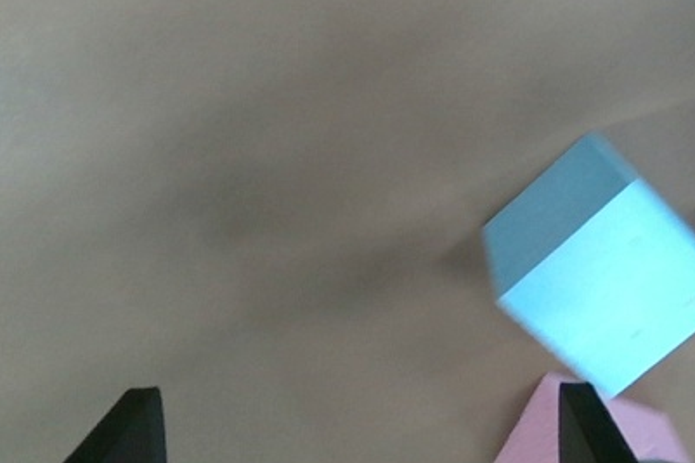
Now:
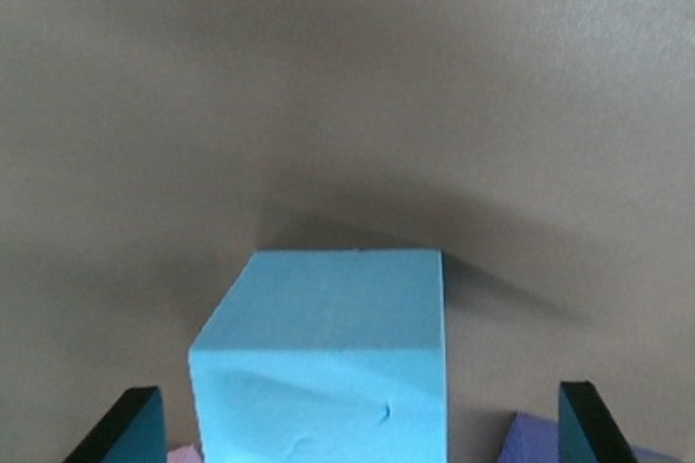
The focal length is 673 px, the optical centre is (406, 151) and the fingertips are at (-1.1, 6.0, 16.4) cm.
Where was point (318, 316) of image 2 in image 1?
[550, 224]
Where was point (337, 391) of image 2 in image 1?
[595, 252]
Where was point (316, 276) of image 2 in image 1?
[531, 207]
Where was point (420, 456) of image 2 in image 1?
[679, 251]
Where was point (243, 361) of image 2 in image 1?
[530, 280]
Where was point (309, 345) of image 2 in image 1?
[559, 243]
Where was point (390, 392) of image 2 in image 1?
[628, 228]
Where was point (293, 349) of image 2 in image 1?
[551, 252]
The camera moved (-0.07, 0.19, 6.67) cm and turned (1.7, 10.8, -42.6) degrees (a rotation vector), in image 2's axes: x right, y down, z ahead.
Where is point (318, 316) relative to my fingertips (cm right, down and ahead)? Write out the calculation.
In image 1: (550, 224)
Lens distortion: small
With the camera's turn undone = (550, 224) rotated by (-1.7, -10.8, 42.6) degrees = (339, 274)
Disparity in y = 274 − 316 = -42 px
Pixels from centre = 274 − 151 = 123 px
Depth = (focal length × move down − pixels from centre × move ahead) / disparity = (673 × 0.19 − 123 × 6.67) / (-42) = (127.87 − 820.41) / (-42) = -692.54 / (-42) = 16.5 cm
Right of the camera = (x − centre x) × depth / focal length = (318 − 406) × 16.5 / 673 = -2.2 cm
Down from the camera = (y − centre y) × depth / focal length = (316 − 151) × 16.5 / 673 = 4.0 cm
From the fingertips = (right, down, depth) − fingertips = (-2.2, 4.0, 16.5) − (-1.1, 6.0, 16.4) = (-1.1, -2.0, 0.1) cm
Between the fingers? no
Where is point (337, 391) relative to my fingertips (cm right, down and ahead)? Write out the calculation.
In image 1: (595, 252)
Lens distortion: small
With the camera's turn undone = (595, 252) rotated by (-1.7, -10.8, 42.6) degrees = (353, 324)
Disparity in y = 324 − 391 = -67 px
Pixels from centre = 324 − 151 = 173 px
Depth = (focal length × move down − pixels from centre × move ahead) / disparity = (673 × 0.19 − 173 × 6.67) / (-67) = (127.87 − 1153.91) / (-67) = -1026.04 / (-67) = 15.3 cm
Right of the camera = (x − centre x) × depth / focal length = (337 − 406) × 15.3 / 673 = -1.6 cm
Down from the camera = (y − centre y) × depth / focal length = (391 − 151) × 15.3 / 673 = 5.5 cm
From the fingertips = (right, down, depth) − fingertips = (-1.6, 5.5, 15.3) − (-1.1, 6.0, 16.4) = (-0.5, -0.5, -1.1) cm
Between the fingers? yes
